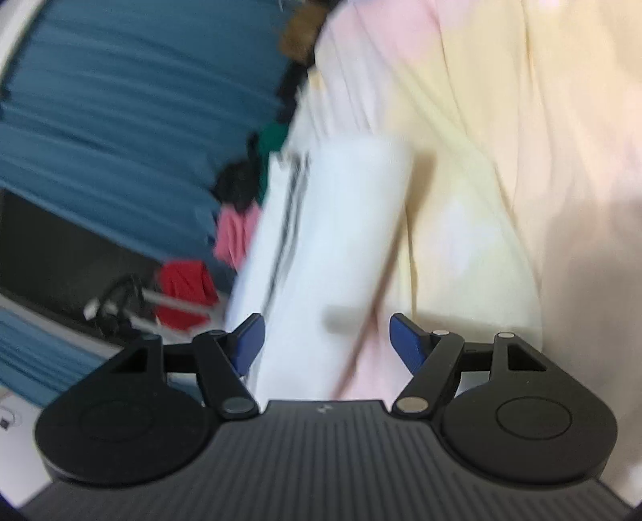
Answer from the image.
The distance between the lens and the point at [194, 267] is 1.2 m.
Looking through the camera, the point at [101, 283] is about 1.4 m away.
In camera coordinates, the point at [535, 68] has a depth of 0.1 m.
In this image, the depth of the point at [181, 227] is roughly 1.4 m.
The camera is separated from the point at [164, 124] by 1.3 m.
